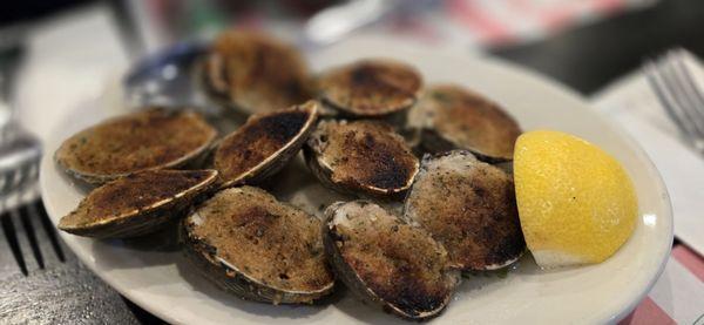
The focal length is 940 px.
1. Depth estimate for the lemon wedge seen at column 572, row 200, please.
33.0 cm
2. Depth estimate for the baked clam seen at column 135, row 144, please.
36.7 cm
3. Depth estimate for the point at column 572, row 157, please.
34.1 cm
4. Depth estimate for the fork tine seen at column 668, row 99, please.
44.5 cm
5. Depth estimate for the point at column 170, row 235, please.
35.3 cm
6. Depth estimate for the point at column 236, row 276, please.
31.6 cm
